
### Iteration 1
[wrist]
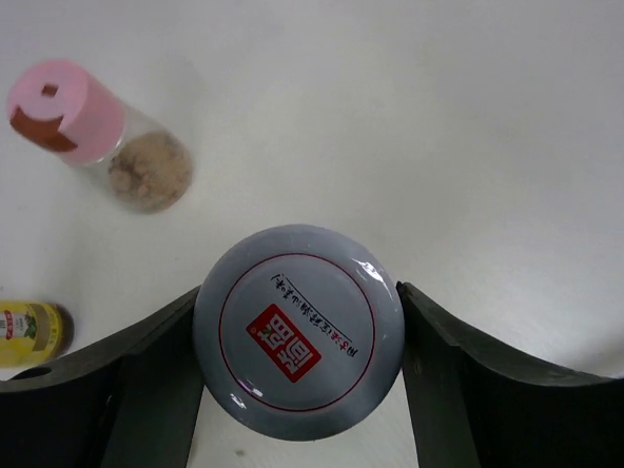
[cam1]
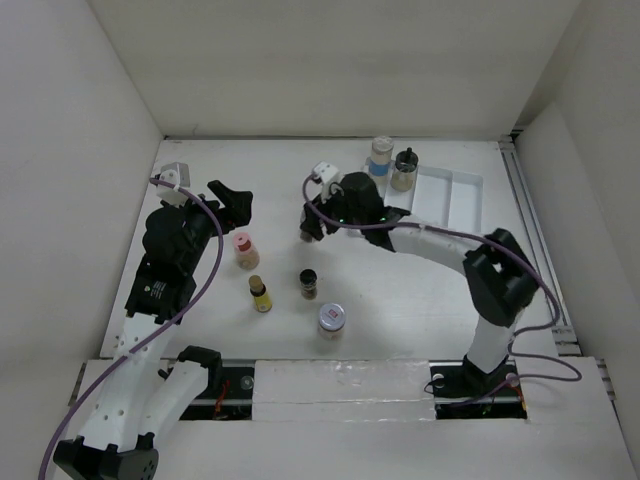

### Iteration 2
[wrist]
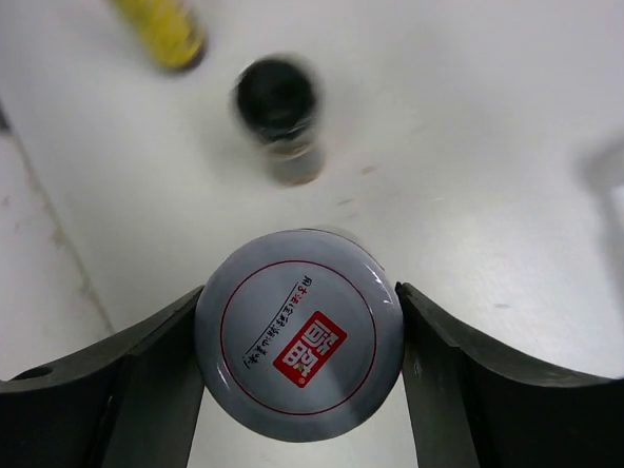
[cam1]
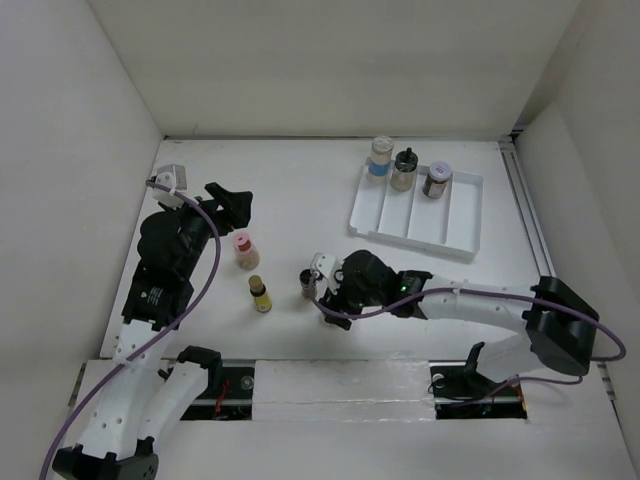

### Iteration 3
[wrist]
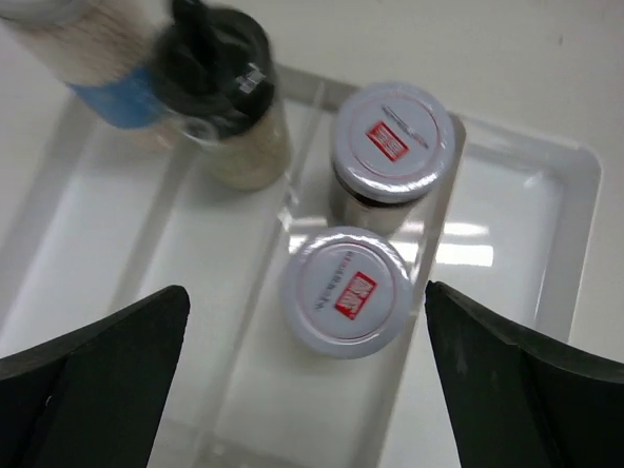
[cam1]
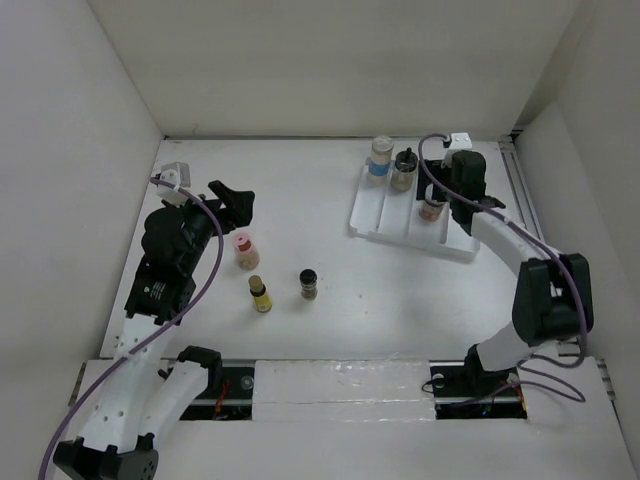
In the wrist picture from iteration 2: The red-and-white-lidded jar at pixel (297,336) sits 11 cm from the camera.
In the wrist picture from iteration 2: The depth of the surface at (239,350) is 11 cm.
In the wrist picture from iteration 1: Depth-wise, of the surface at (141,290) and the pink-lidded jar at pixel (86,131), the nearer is the pink-lidded jar at pixel (86,131).
